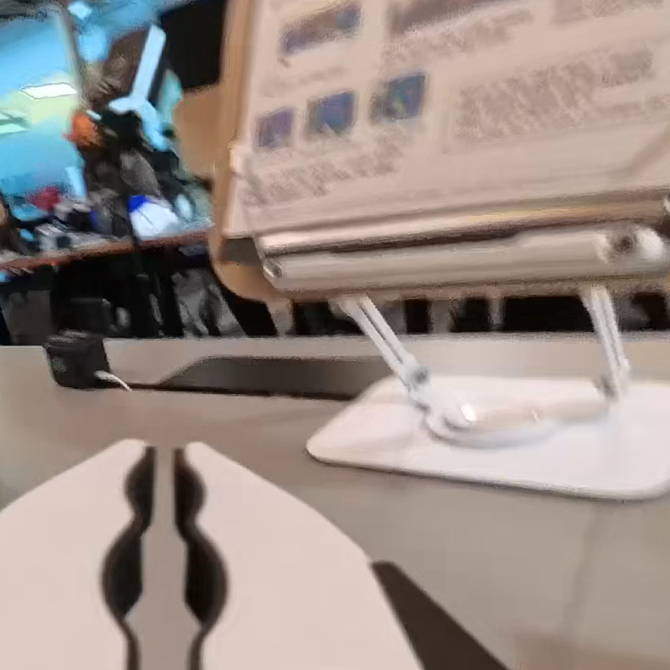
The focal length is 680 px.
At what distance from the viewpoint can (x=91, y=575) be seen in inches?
3.26

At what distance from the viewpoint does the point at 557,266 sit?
382 mm

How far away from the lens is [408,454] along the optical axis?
49.1 centimetres

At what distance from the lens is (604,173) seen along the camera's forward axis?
38.1cm

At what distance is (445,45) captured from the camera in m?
0.434

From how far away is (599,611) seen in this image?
1.061 feet

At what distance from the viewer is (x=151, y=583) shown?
0.366 meters

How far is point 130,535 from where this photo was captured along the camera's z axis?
0.303 ft

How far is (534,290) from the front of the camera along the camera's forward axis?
1.321 ft
